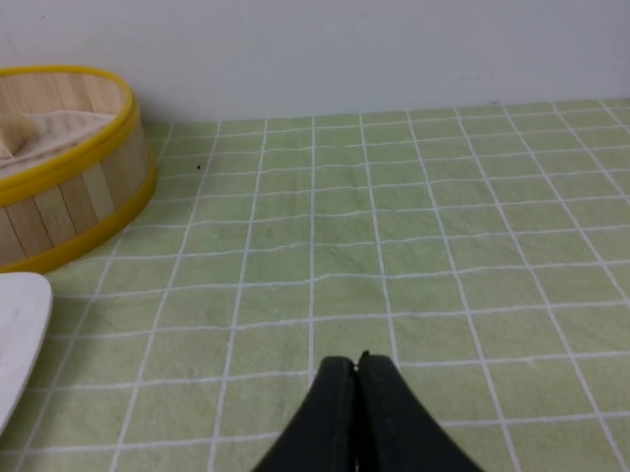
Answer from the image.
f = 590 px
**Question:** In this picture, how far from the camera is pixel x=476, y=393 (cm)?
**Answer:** approx. 31.0 cm

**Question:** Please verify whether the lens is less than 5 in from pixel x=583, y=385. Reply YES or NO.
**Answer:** NO

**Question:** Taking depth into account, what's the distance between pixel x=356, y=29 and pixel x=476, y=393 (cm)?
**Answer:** approx. 38.6 cm

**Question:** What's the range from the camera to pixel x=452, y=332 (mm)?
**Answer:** approx. 350 mm

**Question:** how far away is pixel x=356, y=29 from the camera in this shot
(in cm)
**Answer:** approx. 57.2 cm

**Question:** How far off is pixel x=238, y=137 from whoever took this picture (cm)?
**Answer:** approx. 59.3 cm

